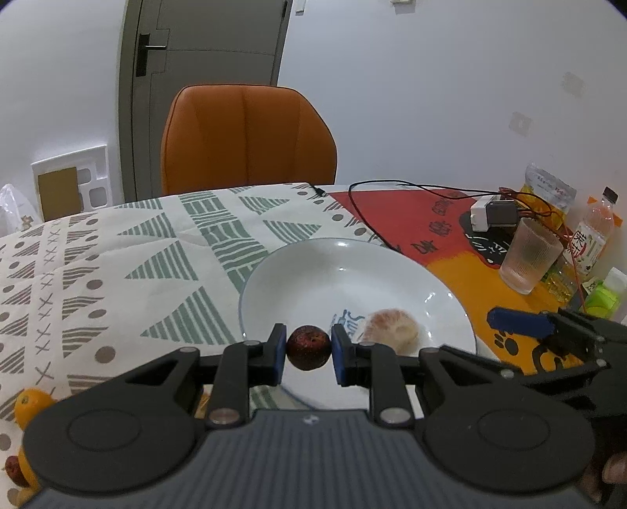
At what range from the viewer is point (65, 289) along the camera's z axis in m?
0.224

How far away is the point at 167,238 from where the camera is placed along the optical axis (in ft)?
1.058

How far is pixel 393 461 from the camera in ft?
0.146

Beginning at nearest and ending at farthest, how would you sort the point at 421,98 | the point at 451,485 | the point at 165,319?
the point at 451,485
the point at 165,319
the point at 421,98

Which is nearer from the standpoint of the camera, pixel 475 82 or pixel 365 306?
pixel 365 306

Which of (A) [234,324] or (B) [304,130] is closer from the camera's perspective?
(A) [234,324]

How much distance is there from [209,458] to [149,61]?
1637 mm

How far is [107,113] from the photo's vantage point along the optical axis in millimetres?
1071

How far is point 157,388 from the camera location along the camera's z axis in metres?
0.065

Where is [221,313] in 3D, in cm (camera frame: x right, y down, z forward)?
(-8.1, 4.6, 25.3)

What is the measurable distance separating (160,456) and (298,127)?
806mm

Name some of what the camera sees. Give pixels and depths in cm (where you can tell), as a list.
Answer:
- bottle (595, 230)
- small dark red fruit (307, 347): 12.6 cm
- table (117, 274): 25.8 cm
- ribbed glass (529, 259)
- white plate (314, 274): 29.7 cm

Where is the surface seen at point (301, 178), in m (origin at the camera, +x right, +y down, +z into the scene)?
(-0.027, -0.231, 0.791)

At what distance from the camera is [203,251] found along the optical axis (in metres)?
0.317

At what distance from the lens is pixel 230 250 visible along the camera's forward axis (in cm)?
32.5

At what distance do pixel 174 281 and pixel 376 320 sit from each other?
197mm

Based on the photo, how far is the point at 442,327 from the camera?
0.260 metres

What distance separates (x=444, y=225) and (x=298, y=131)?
466 millimetres
